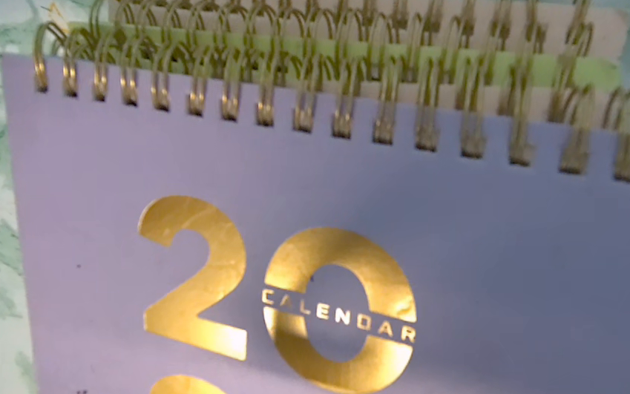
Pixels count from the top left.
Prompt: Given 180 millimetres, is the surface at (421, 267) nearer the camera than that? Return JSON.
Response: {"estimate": true}

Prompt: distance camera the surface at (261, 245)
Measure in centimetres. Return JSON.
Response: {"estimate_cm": 11.1}

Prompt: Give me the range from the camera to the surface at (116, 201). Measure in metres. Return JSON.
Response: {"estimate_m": 0.124}

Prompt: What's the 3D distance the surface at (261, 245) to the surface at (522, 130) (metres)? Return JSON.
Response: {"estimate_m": 0.058}

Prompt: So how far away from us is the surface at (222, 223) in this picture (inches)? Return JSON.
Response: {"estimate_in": 4.5}

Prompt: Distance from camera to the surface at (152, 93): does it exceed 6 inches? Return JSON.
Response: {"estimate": false}

